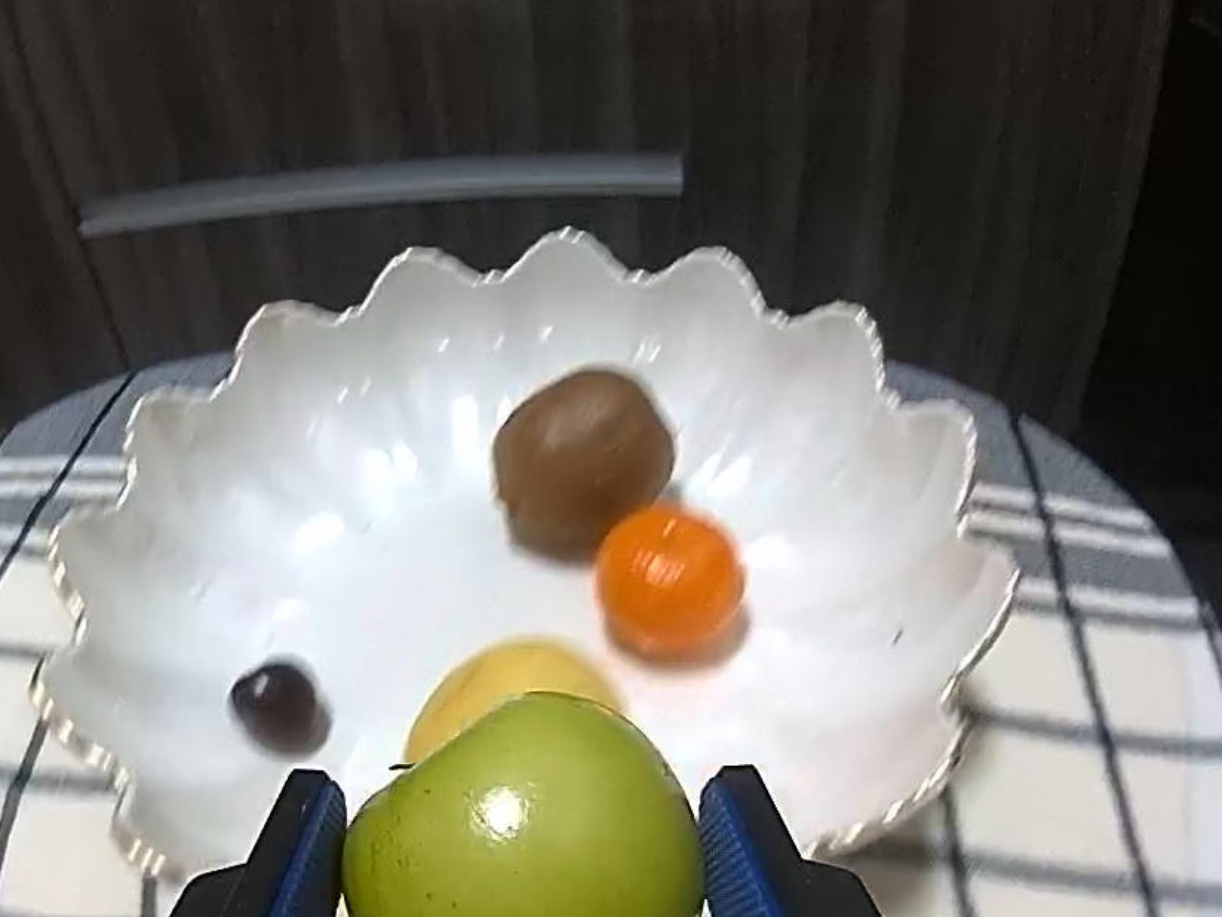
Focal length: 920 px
<question>If a level laser beam moves downward across the image from its top, which of the orange fruit at (668, 569) or the green apple does it cross first?
a) the orange fruit
b) the green apple</question>
<answer>a</answer>
<question>Would an on-camera flash light the orange fruit at (668, 569) more strongly than the green apple?
a) no
b) yes</question>
<answer>a</answer>
<question>A robot reported the orange fruit at (668, 569) as the more distant object compared with the green apple. Was that report accurate?
a) yes
b) no</question>
<answer>a</answer>
